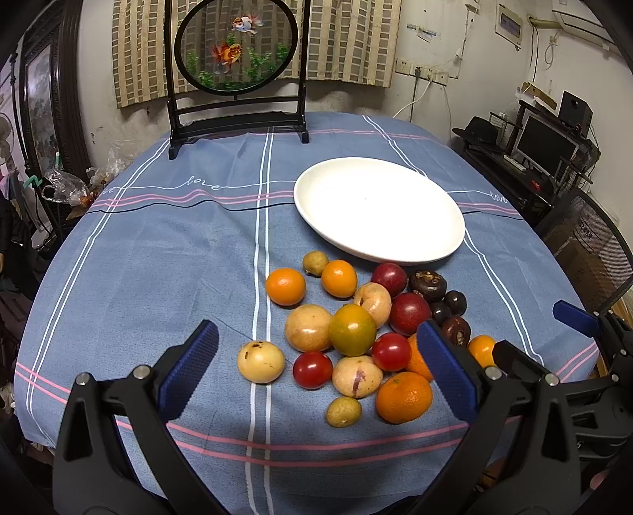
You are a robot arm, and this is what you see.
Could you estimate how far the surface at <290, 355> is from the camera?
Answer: Around 7.9 in
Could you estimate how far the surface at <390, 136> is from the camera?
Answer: Around 23.2 in
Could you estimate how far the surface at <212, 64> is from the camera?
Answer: Around 16.4 in
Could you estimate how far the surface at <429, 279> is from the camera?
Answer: Around 9.6 in
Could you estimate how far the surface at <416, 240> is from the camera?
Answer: Around 12.4 in
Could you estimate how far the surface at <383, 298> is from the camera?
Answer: Around 8.2 in
